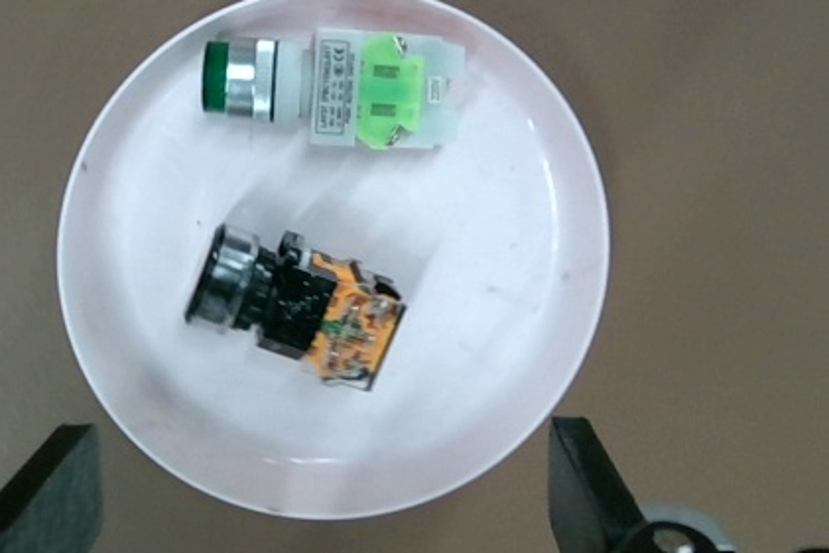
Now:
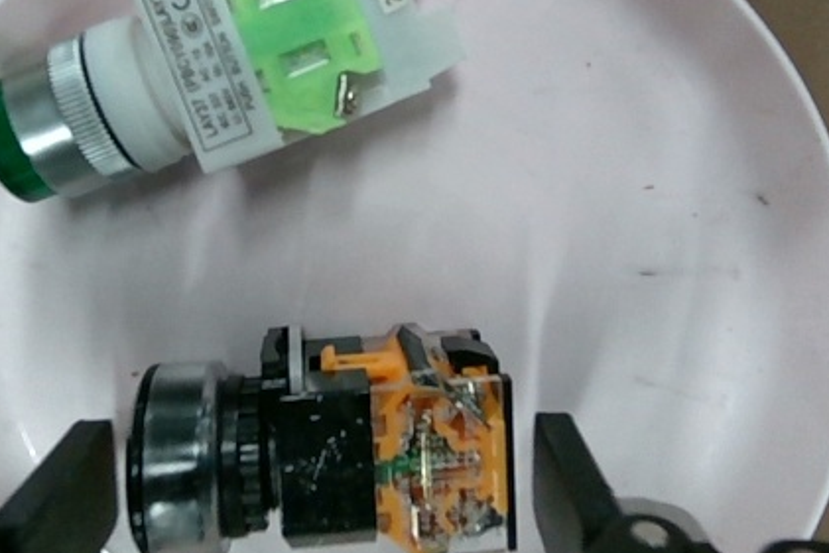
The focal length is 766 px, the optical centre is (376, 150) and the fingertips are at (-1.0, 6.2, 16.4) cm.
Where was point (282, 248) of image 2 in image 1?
[310, 192]
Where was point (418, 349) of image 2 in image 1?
[359, 275]
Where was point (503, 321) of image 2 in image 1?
[407, 280]
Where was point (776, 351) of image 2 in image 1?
[537, 357]
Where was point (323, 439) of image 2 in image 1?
[304, 296]
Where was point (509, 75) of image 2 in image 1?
[470, 156]
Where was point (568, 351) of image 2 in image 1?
[433, 312]
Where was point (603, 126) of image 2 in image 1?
[504, 204]
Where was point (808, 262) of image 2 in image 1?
[572, 317]
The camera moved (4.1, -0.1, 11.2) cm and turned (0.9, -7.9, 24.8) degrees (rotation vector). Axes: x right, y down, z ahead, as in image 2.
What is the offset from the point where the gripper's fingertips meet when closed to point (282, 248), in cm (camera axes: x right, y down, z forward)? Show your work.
In image 1: (310, 192)
Lens distortion: small
With the camera's turn undone = (310, 192) rotated by (-0.9, 7.9, -24.8) degrees = (439, 205)
Shift in x = 439 - 282 = 157 px
Pixels from centre = 439 - 376 = 63 px
Depth = (focal length * move right - pixels from centre * move ahead) / shift = (766 * 4.1 - 63 * 11.2) / 157 = (3140.6 - 705.6) / 157 = 2435 / 157 = 15.5 cm
Right of the camera = (x - centre x) * depth / focal length = (282 - 376) * 15.5 / 766 = -1.9 cm
Down from the camera = (y - centre y) * depth / focal length = (248 - 150) * 15.5 / 766 = 2.0 cm
From the fingertips = (right, down, depth) - fingertips = (-1.9, 2.0, 15.5) - (-1.0, 6.2, 16.4) = (-0.9, -4.2, -0.9) cm
Would the fingertips close on that exact spot? no
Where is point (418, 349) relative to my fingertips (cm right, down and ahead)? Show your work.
In image 1: (359, 275)
Lens distortion: small
With the camera's turn undone = (359, 275) rotated by (-0.9, 7.9, -24.8) degrees = (519, 261)
Shift in x = 519 - 418 = 101 px
Pixels from centre = 519 - 376 = 143 px
Depth = (focal length * move right - pixels from centre * move ahead) / shift = (766 * 4.1 - 143 * 11.2) / 101 = (3140.6 - 1601.6) / 101 = 1539 / 101 = 15.2 cm
Right of the camera = (x - centre x) * depth / focal length = (418 - 376) * 15.2 / 766 = 0.8 cm
Down from the camera = (y - centre y) * depth / focal length = (349 - 150) * 15.2 / 766 = 3.9 cm
From the fingertips = (right, down, depth) - fingertips = (0.8, 3.9, 15.2) - (-1.0, 6.2, 16.4) = (1.8, -2.3, -1.2) cm
Would the fingertips close on that exact spot? no
